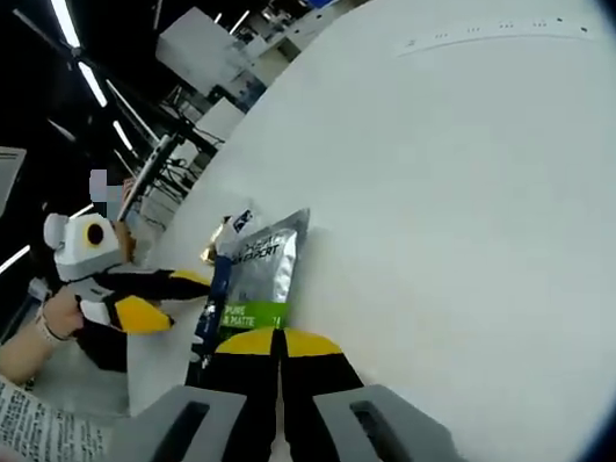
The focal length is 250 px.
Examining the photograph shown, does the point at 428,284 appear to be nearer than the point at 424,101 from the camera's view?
Yes

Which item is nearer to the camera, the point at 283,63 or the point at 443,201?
the point at 443,201

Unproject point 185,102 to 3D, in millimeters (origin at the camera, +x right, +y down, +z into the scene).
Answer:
(-2416, -2585, 3999)

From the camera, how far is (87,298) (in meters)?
0.135

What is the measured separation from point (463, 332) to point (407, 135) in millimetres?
130

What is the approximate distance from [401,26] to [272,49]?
343.2 centimetres

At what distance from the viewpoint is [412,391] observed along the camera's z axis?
76 mm

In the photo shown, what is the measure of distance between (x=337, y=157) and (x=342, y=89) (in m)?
0.131

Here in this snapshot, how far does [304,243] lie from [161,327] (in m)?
0.120

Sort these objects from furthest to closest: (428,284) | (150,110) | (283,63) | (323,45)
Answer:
1. (283,63)
2. (150,110)
3. (323,45)
4. (428,284)

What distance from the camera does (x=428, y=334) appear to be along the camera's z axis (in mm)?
86

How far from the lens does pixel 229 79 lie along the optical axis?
348.9 centimetres

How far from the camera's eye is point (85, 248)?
0.169 metres

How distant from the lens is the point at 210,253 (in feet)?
0.828

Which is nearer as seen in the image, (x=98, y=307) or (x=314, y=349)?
(x=314, y=349)

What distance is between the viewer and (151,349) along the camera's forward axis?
253mm

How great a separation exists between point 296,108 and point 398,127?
8.65 inches

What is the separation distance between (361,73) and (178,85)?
5.284m

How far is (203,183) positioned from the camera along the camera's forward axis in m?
0.480

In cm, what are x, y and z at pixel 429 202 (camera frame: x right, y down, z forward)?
(6.4, -1.4, 11.7)

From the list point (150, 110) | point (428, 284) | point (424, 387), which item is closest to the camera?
point (424, 387)

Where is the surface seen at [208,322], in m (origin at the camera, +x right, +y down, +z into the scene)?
(-0.078, 0.074, 0.176)

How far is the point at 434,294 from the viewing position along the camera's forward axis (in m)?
0.094
